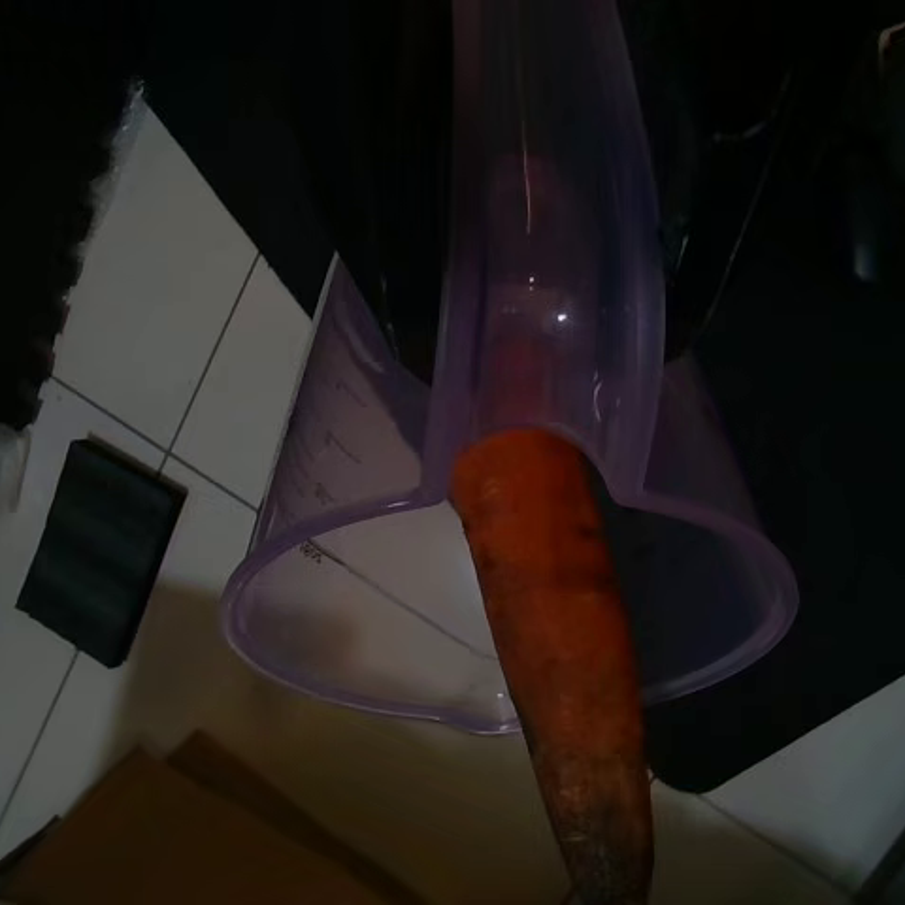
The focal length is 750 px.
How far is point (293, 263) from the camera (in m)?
0.763
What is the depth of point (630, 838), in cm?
10.1
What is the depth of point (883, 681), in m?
0.668
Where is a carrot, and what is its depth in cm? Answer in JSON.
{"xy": [560, 623], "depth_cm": 9.7}
